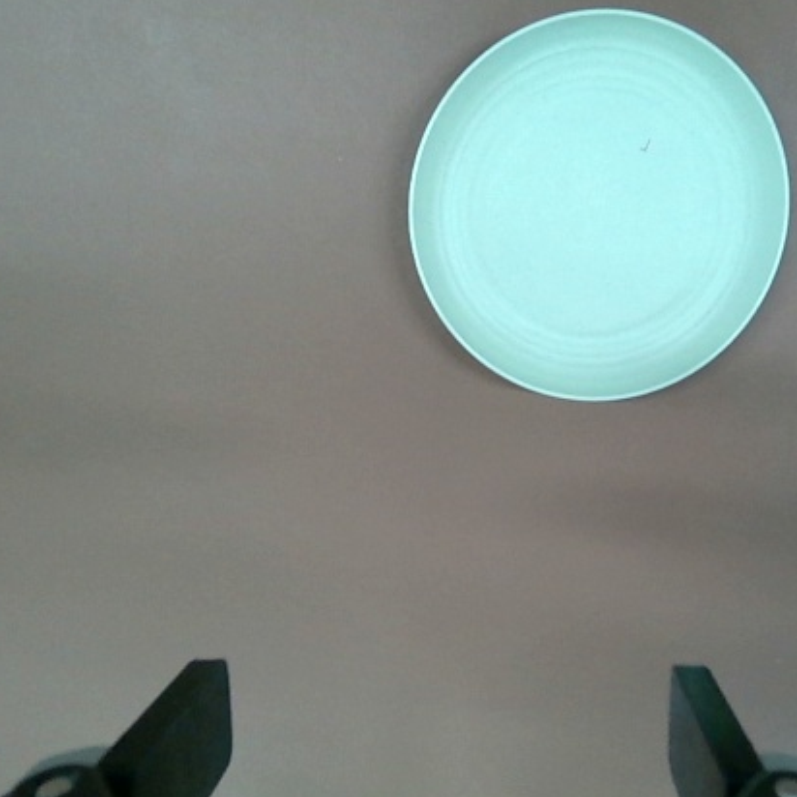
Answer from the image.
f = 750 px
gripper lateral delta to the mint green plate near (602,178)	Right 73 millimetres.
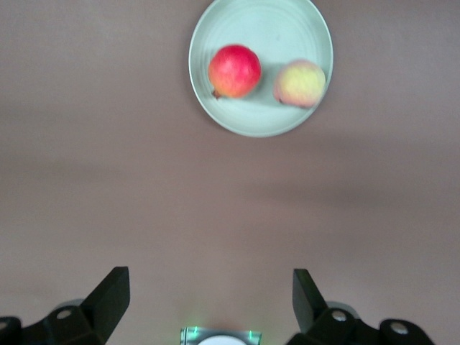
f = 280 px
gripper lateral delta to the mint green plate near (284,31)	Right 97 millimetres.
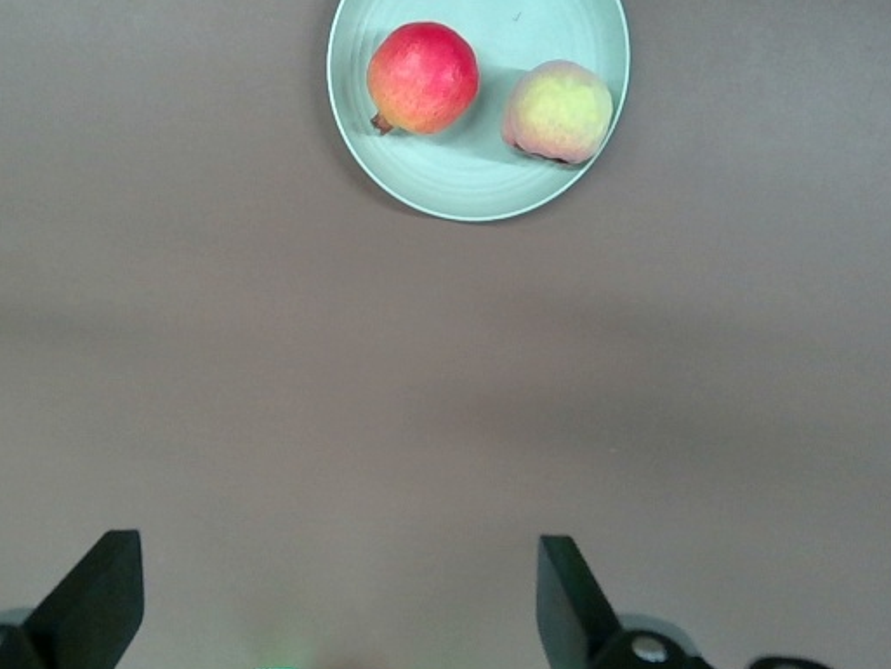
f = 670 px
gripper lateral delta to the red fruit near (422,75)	Right 36 millimetres.
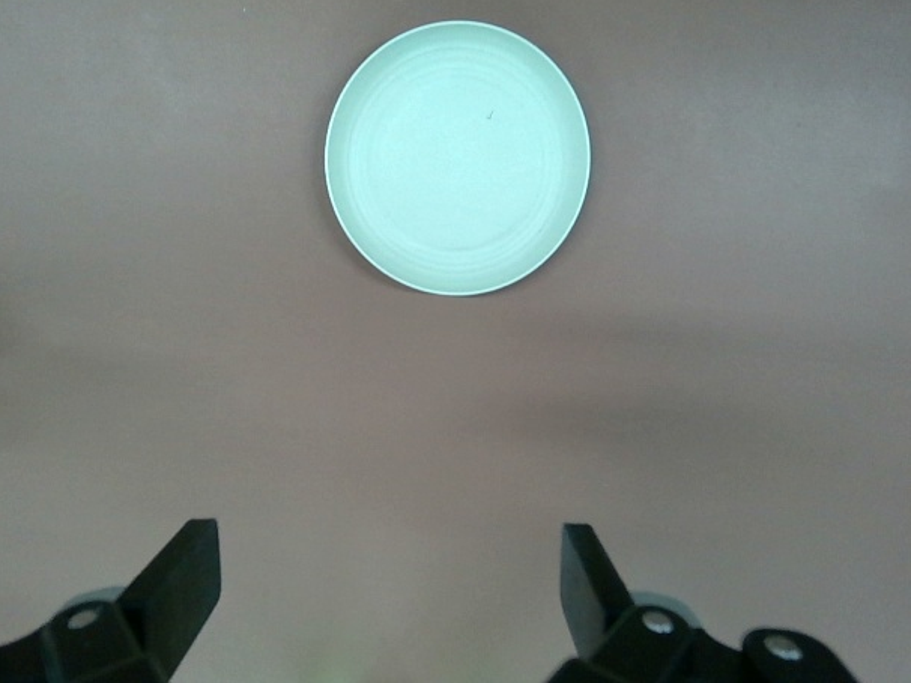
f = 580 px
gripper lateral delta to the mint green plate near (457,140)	Right 35 millimetres.
